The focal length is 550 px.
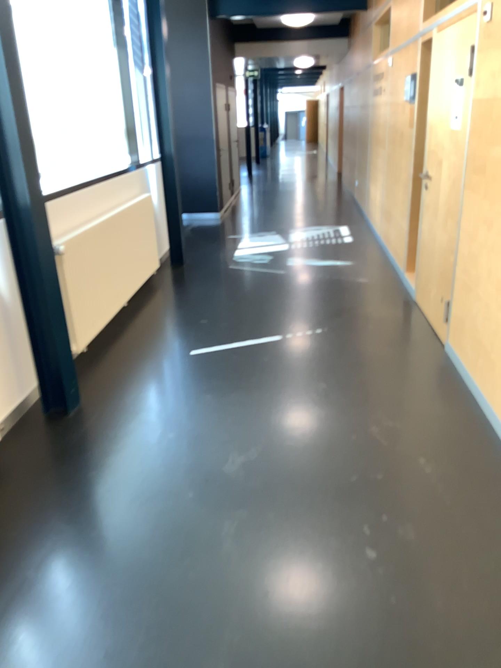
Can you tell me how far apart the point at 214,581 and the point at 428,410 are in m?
1.59

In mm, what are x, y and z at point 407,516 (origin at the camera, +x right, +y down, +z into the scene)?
(639, 770, 2227)

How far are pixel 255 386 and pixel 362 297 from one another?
1.81 meters

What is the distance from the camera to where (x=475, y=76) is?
119 inches

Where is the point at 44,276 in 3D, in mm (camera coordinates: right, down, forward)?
(-1068, -261, 2863)

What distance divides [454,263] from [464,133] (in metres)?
0.78

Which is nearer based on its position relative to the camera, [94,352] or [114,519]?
[114,519]

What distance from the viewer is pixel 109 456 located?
270 centimetres

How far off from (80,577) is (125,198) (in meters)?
3.61

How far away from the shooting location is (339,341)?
392cm

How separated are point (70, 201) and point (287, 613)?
309 centimetres

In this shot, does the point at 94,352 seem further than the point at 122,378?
Yes

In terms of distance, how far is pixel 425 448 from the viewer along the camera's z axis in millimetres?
2662

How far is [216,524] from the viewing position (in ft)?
7.28

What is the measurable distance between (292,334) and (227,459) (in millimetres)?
1613

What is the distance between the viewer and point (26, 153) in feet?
9.02

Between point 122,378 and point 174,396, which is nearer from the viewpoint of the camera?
point 174,396

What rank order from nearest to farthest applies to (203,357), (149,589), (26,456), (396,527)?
(149,589) → (396,527) → (26,456) → (203,357)

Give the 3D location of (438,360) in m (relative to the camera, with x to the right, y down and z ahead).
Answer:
(1.23, 0.22, 3.56)

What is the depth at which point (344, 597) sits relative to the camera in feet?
6.09

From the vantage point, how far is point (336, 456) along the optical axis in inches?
104

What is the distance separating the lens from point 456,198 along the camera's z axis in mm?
3379

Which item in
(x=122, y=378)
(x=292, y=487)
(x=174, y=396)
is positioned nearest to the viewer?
(x=292, y=487)
